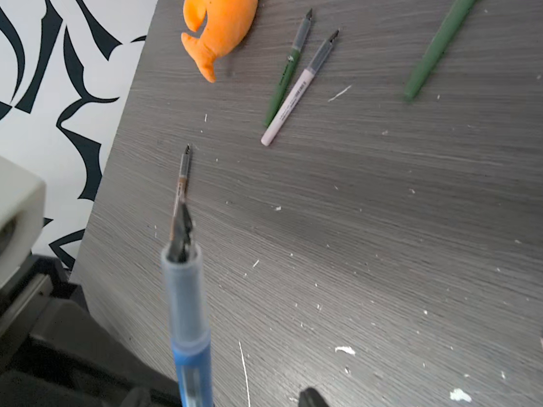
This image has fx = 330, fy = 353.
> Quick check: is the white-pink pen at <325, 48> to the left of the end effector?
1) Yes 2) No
2)
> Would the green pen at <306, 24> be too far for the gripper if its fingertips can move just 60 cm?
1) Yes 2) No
2)
